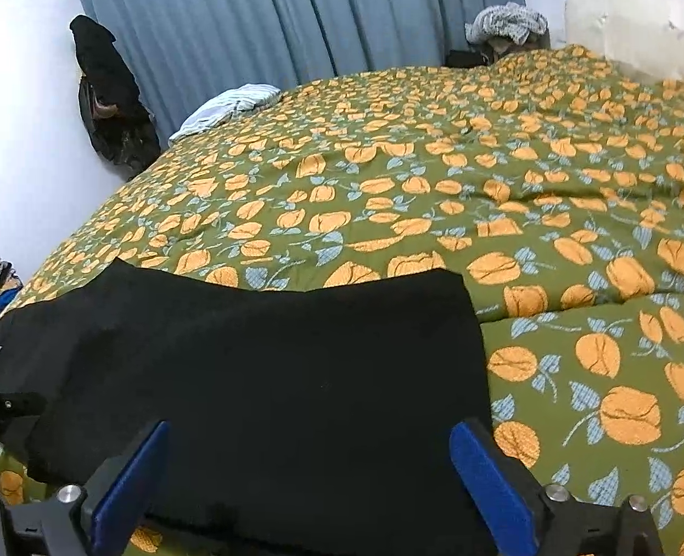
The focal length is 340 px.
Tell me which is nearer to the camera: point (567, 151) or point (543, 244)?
point (543, 244)

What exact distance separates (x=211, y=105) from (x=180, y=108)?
3.465 feet

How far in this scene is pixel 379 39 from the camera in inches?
68.00

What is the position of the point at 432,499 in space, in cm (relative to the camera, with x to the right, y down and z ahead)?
(3.9, 8.6, 10.8)

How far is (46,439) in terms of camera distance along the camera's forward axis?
149 mm

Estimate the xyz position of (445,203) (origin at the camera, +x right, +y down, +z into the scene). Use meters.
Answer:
(0.113, -0.083, 0.345)

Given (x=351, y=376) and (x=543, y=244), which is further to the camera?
(x=543, y=244)

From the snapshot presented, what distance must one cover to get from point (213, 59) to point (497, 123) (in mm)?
2063

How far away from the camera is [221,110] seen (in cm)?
119.1

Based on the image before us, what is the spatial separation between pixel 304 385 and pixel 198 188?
0.46 metres

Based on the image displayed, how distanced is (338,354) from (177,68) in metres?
2.48

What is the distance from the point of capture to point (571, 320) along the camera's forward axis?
0.18 meters

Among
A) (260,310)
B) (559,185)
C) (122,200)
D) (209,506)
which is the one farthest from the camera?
(122,200)

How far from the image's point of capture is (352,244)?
27.9 centimetres

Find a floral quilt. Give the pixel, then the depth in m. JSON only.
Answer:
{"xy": [551, 177], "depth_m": 0.339}

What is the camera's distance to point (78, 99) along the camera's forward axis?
144.7 centimetres

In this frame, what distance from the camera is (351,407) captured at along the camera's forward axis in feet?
0.49

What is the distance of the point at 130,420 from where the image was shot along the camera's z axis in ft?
0.53
